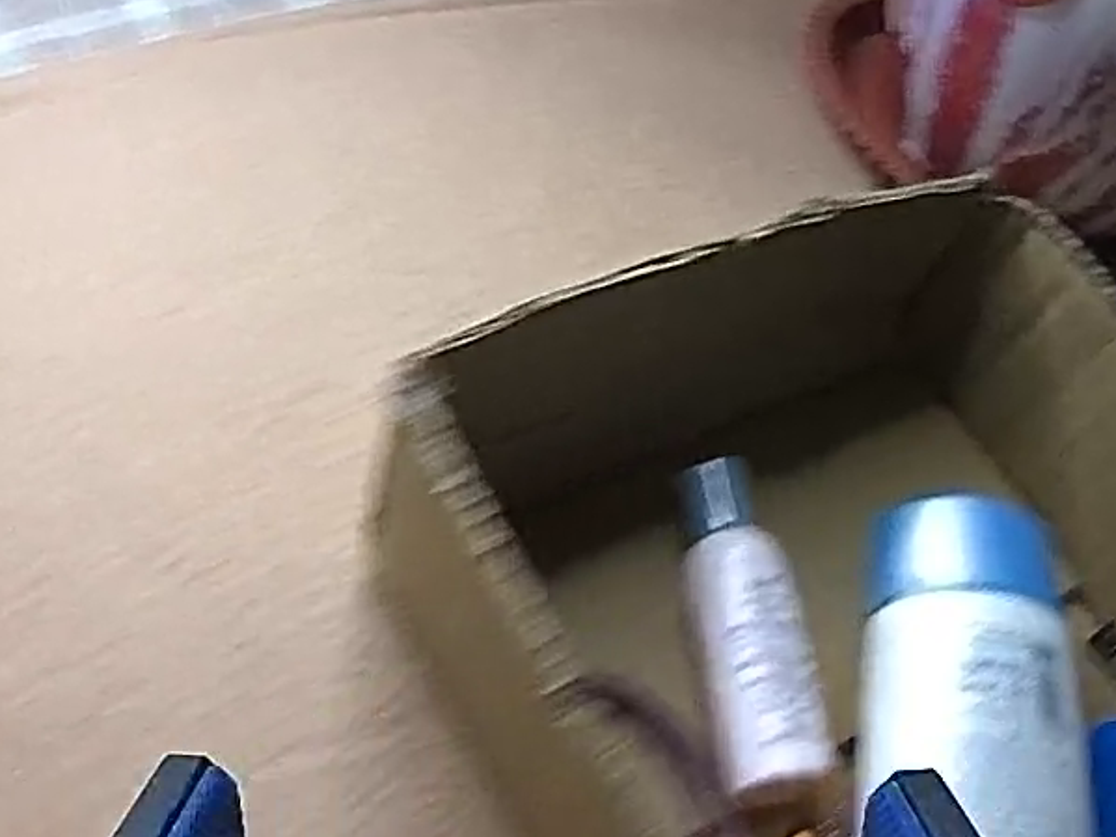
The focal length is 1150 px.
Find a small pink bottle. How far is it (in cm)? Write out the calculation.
Position in the image: (738, 584)
Endpoints: (693, 652), (805, 630)
Span in pixels = sqrt((805 - 693)^2 + (652 - 630)^2) = 114 px
Real span ≈ 2.3 cm
Distance from the camera = focal length * real span / span in pixels = 1150 * 2.3 / 114 = 23.2 cm
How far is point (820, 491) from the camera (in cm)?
27.2
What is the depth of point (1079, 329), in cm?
26.0
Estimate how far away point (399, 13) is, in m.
0.35
